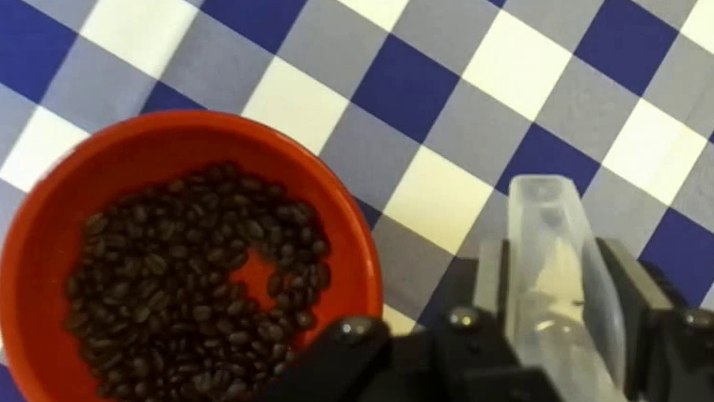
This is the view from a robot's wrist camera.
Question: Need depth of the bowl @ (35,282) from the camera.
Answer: around 319 mm

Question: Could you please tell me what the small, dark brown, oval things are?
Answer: They look like roasted coffee beans.

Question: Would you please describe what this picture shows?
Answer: A red bowl partly filled with dark coffee beans sits on a blue, white and grey checked tablecloth, beside black gripper parts and a translucent, scoop-like plastic object.

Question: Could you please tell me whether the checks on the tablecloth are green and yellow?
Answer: No, the tablecloth is checked in blue, white and grey.

